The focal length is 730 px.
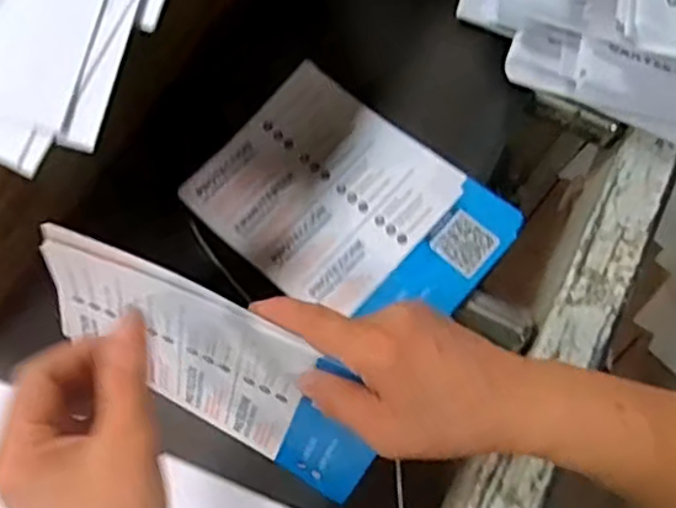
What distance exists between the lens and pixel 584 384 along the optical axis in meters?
0.341

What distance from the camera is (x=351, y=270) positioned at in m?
0.531

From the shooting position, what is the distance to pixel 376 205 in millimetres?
549

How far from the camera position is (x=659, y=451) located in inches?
13.06

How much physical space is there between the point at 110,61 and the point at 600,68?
35.0cm

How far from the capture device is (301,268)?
530 millimetres

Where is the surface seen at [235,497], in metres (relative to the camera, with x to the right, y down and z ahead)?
(-0.067, 0.160, 0.473)

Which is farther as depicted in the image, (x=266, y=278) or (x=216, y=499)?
(x=266, y=278)

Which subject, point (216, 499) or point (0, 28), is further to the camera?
point (216, 499)

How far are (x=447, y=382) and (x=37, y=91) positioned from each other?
23.3 cm

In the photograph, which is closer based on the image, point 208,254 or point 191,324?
point 191,324

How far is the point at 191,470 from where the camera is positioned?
1.560 ft

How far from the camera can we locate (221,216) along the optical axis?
1.768 ft

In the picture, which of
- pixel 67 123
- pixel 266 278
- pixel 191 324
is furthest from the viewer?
pixel 266 278

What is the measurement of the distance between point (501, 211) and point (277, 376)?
0.233 m

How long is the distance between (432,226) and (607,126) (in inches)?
7.06

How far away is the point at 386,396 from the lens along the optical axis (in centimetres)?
33.5

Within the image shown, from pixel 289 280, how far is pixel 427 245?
0.106m

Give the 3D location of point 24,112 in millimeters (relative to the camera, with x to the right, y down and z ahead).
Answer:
(-146, -66, 336)

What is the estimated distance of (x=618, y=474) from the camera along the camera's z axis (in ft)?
1.104

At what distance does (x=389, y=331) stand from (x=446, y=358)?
2.9 centimetres

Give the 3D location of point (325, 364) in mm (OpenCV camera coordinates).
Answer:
(-6, 57, 375)

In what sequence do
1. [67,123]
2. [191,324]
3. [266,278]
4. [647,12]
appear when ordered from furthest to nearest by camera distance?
[266,278]
[647,12]
[191,324]
[67,123]
